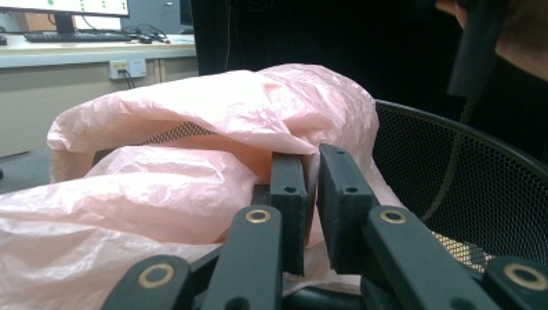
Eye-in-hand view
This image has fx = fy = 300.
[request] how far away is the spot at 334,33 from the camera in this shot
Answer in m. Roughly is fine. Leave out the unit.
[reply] 1.2
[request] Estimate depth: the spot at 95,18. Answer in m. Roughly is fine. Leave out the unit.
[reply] 1.6
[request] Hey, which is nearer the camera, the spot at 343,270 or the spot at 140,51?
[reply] spot at 343,270
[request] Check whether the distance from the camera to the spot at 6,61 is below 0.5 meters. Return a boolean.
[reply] false
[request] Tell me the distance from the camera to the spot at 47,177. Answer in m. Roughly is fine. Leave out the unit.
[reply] 1.7
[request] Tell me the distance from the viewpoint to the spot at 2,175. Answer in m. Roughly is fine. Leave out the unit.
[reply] 1.6
